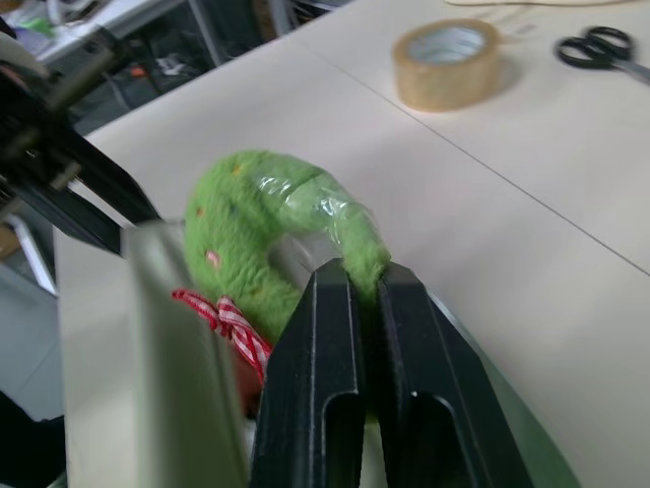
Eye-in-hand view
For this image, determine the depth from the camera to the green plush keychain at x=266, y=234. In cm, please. 10.9
